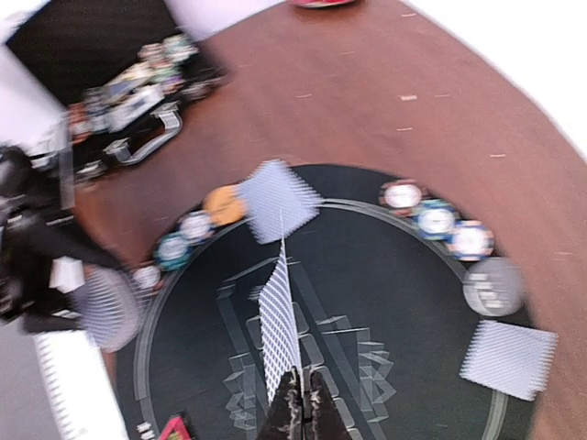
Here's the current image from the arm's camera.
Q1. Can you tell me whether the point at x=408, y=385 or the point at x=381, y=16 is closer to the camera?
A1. The point at x=408, y=385

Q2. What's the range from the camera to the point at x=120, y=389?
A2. 11.6 inches

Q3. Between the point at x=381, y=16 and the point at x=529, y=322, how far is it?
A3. 20.1 inches

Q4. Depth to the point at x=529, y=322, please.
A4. 9.7 inches

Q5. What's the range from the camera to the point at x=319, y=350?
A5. 11.1 inches

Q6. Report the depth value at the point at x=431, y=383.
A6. 9.8 inches

